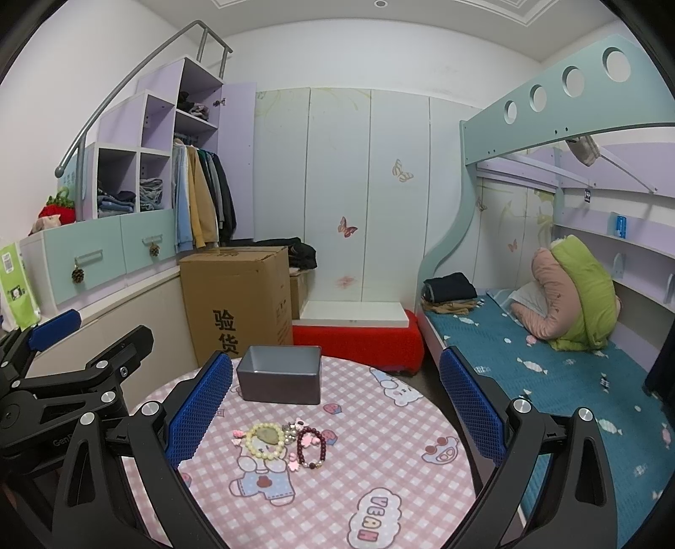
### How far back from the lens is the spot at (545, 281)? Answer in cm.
112.7

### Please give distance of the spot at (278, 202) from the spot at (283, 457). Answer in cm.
157.8

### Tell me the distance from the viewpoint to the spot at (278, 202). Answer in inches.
65.1

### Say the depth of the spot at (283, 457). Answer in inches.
12.2

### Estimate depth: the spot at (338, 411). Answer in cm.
40.9

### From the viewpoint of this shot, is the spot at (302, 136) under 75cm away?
No.

